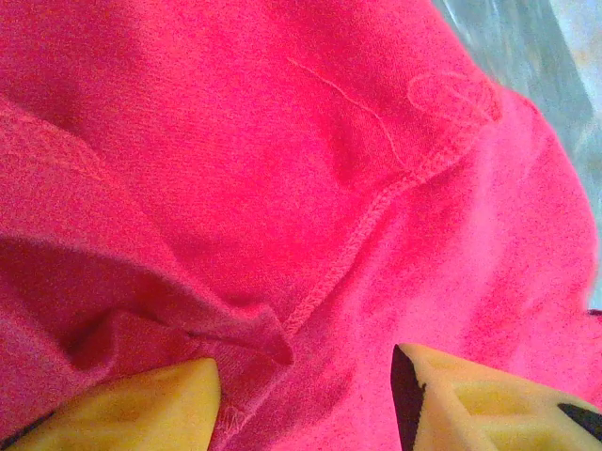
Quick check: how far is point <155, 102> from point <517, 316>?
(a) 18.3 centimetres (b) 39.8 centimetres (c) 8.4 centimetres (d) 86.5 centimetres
a
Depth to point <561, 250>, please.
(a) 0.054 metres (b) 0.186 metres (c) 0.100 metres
b
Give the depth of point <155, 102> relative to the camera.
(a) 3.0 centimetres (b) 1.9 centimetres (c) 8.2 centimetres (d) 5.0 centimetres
c
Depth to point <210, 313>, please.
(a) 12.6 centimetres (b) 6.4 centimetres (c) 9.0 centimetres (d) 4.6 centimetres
c
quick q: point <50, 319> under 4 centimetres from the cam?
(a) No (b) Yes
a
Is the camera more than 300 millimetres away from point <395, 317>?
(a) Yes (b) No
b
